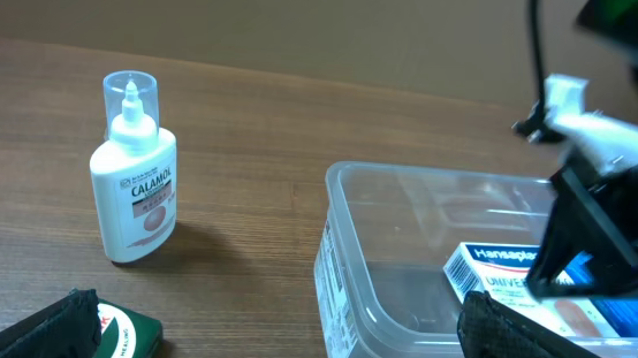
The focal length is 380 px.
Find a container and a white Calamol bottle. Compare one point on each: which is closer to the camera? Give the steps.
Container: at (408, 211), depth ≈ 28.0 cm
White Calamol bottle: at (134, 159), depth ≈ 22.9 cm
Compare the depths: 22.9 < 28.0
Closer to the camera: white Calamol bottle
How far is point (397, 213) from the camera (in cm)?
28.2
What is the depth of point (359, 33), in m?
0.562
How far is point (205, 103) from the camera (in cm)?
48.7
